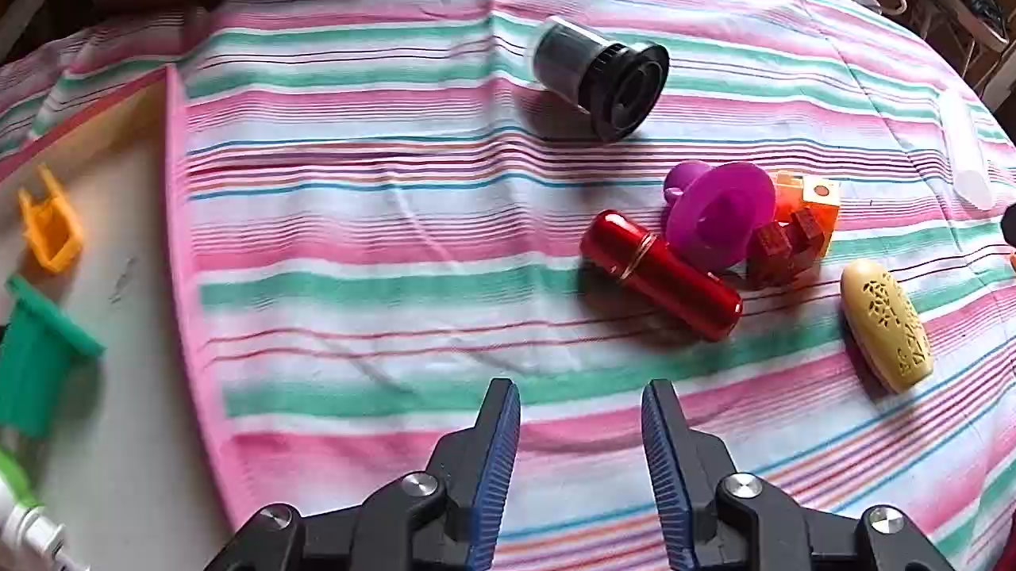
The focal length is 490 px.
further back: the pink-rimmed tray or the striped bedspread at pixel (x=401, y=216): The striped bedspread
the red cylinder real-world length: 7.2cm
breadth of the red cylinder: 2.2cm
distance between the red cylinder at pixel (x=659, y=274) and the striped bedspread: 11.1cm
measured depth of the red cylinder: 19.2cm
